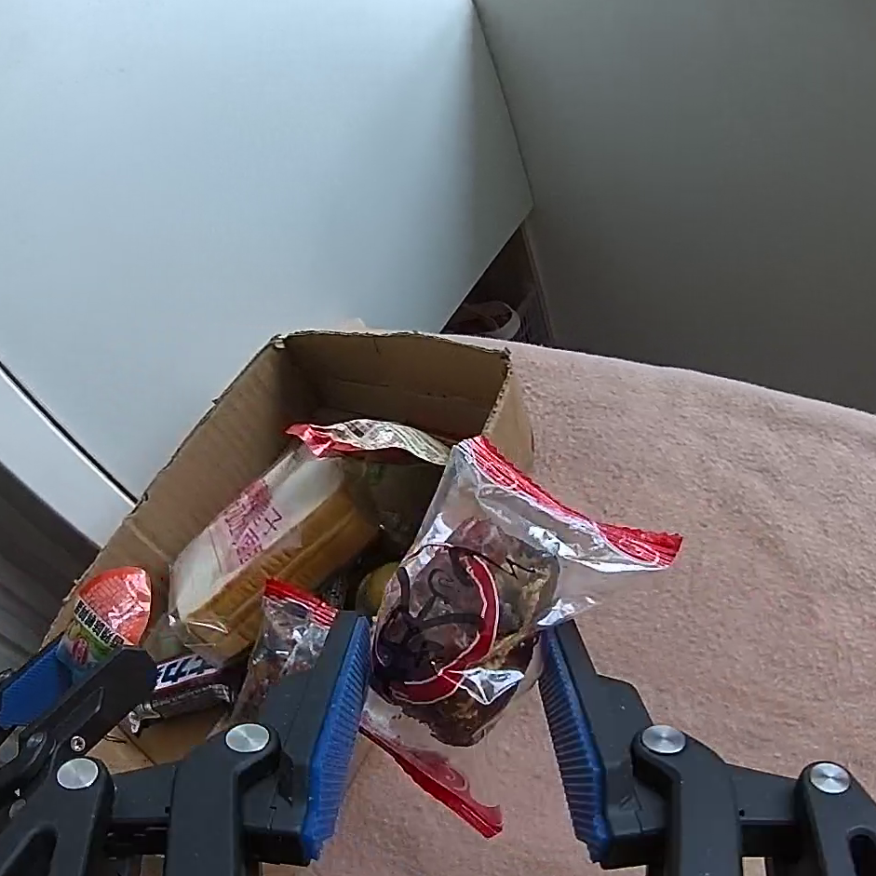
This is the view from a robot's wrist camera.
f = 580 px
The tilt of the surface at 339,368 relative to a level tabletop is 82°.
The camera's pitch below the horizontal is 45°.
